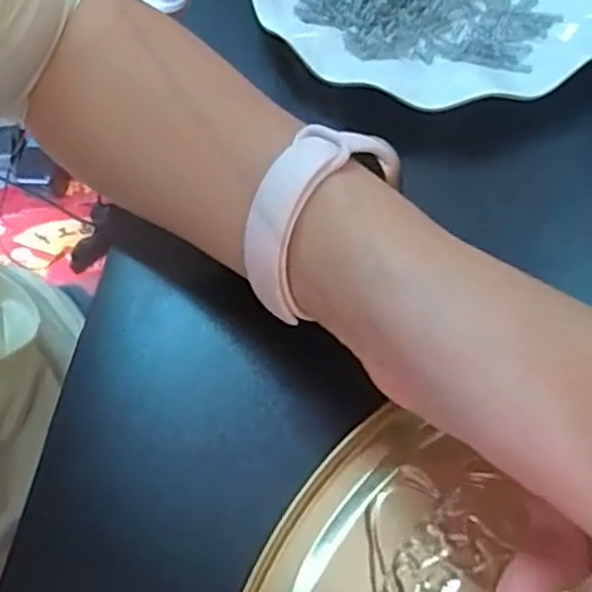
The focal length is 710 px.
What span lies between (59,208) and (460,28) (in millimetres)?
750

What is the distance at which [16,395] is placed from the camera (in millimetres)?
367

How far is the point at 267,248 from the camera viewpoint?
0.221 m

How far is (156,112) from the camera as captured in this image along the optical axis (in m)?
0.254

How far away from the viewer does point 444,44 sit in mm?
337

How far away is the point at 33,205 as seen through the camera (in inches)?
38.04

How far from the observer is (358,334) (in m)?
0.209

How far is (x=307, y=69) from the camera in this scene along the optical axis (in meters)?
0.313

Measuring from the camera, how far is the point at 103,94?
27.2 cm

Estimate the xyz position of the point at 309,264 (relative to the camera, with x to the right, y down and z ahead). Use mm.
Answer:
(4, -10, 208)

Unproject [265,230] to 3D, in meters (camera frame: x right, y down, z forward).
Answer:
(-0.010, -0.021, 0.220)

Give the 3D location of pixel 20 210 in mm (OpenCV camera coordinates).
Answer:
(-382, -122, 968)

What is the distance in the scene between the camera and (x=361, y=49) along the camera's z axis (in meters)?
0.327

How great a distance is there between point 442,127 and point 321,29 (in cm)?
8.0

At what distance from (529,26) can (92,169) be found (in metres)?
0.219
